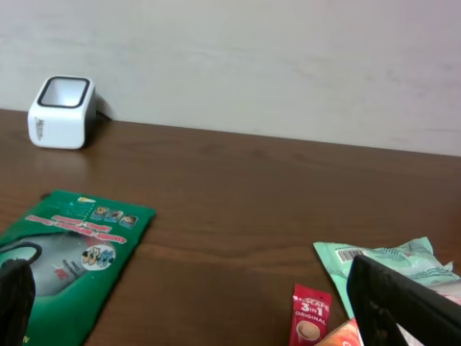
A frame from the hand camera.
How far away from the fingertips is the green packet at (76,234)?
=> I estimate 255 millimetres.
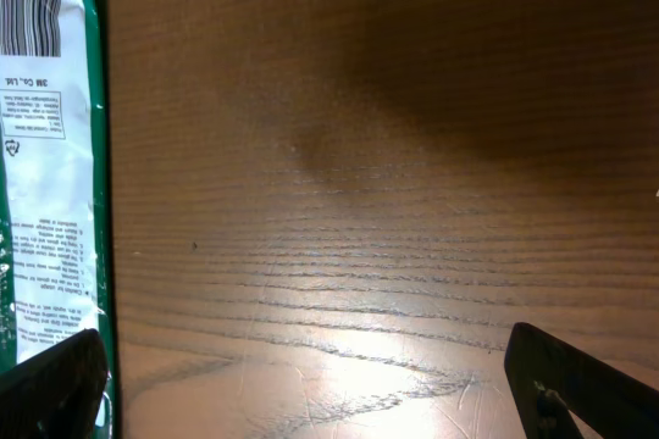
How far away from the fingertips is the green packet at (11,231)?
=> I estimate 188 millimetres.
